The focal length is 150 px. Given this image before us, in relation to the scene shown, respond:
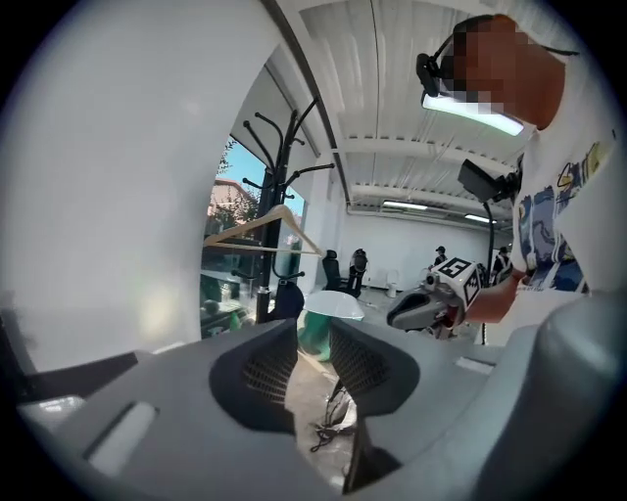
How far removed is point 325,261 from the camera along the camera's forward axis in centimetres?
262.7

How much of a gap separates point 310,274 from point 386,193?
103.19 inches

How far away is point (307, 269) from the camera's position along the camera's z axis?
2.014 metres

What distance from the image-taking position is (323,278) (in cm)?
264.9

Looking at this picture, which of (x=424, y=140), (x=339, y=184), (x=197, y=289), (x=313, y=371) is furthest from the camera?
(x=339, y=184)

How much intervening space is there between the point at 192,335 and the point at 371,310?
2.991 meters

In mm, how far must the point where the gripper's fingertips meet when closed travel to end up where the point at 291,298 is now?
428

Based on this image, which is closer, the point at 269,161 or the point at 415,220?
the point at 269,161

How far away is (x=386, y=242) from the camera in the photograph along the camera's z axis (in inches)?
152.80

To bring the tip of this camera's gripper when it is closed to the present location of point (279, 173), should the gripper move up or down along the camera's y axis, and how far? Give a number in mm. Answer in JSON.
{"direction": "up", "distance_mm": 328}

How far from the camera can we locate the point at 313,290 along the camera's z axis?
2063 millimetres

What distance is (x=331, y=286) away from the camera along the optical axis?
260.3 centimetres

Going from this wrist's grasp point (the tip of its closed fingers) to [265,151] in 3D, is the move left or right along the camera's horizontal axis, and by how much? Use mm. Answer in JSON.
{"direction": "left", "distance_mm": 166}

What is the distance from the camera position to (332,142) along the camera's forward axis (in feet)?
6.088

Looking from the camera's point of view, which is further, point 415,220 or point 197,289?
point 415,220

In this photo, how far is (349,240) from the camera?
416.8 centimetres

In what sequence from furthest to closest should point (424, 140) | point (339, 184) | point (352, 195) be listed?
point (352, 195) > point (339, 184) > point (424, 140)

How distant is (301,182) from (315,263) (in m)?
1.078

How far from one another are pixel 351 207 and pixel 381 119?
274.7cm

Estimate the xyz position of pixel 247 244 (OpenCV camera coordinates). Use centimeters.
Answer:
(-52.8, -3.6, 112.8)

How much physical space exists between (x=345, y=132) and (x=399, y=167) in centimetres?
122.0

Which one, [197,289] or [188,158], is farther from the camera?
[197,289]

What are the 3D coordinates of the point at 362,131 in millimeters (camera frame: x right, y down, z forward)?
(679, -1601, 1648)

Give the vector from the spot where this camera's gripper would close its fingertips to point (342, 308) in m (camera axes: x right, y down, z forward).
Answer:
(0.349, 0.684, 1.603)

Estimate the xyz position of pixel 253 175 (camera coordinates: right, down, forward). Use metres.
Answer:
(-0.506, -0.619, 1.125)

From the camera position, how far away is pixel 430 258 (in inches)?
136.21

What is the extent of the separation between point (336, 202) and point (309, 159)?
4.329 feet
